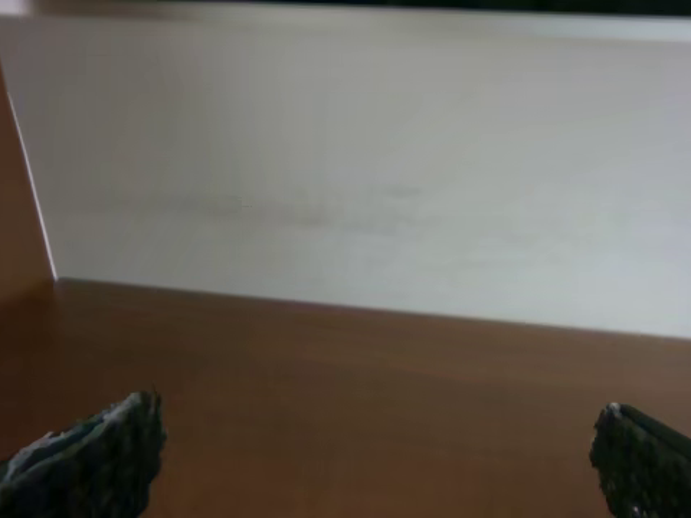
How far off is pixel column 79, row 369 from whoever took this picture?
Options: 20.2 in | 39.0 in
=> 20.2 in
distance pixel column 452, row 371 and pixel column 448, row 347
Options: 2.1 in | 3.1 in
=> 2.1 in
what is distance of pixel column 448, row 347 to the camera
Options: 22.1 in | 11.9 in | 6.4 in
=> 22.1 in
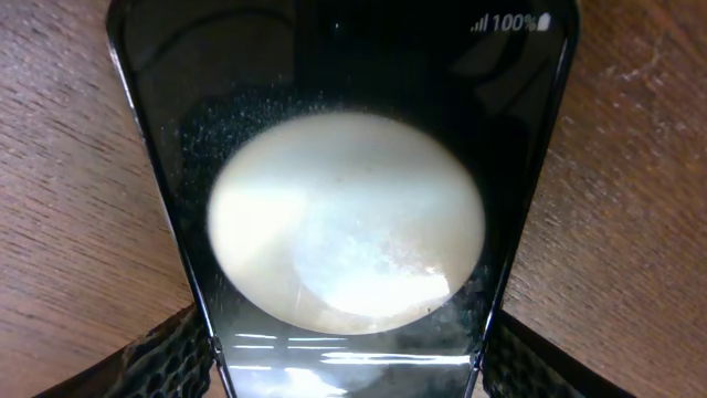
How far off is pixel column 649, row 158 from whoever took this picture?
Options: 6.2 in | 4.3 in | 2.9 in
=> 2.9 in
distance pixel column 139, row 60 and pixel column 299, row 153
Options: 0.6 in | 1.2 in
=> 1.2 in
what is distance of pixel column 565, row 215 to the camera
Options: 3.2 in | 1.8 in | 6.0 in
=> 3.2 in
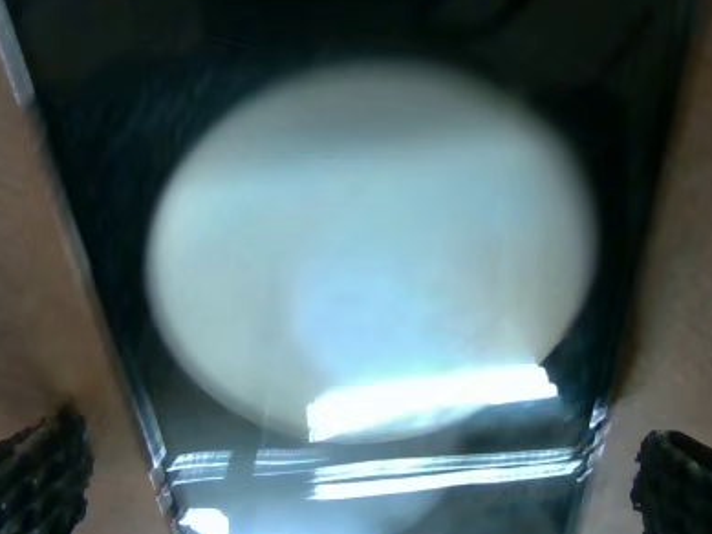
How far off is pixel column 147, row 209 from whoever took this picture?
Options: 5.1 in | 3.1 in
=> 3.1 in
distance pixel column 238, row 441 and pixel column 200, row 341
Options: 0.9 in | 2.3 in | 1.4 in
=> 0.9 in
what is distance of pixel column 238, row 441 to the camera
Options: 4.0 in | 2.4 in
=> 4.0 in
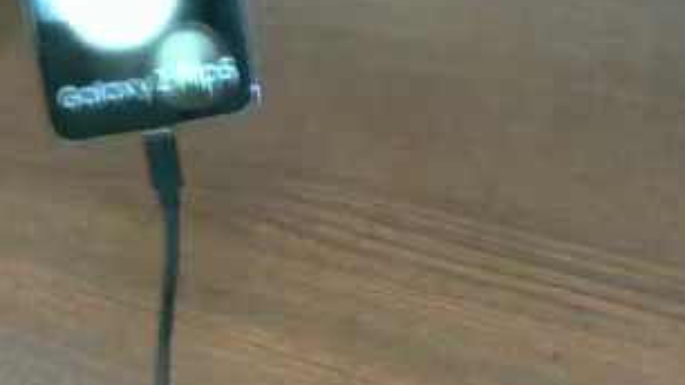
How far off is pixel column 491, row 50 from whoever took this picture?
Options: 9.1 in | 13.2 in | 19.0 in
=> 19.0 in
distance pixel column 605, row 211 and pixel column 491, row 50
Options: 5.3 in | 1.2 in | 11.3 in | 2.5 in
=> 5.3 in
what is distance of pixel column 446, row 341 to the camera
Options: 15.2 in | 9.6 in
=> 15.2 in
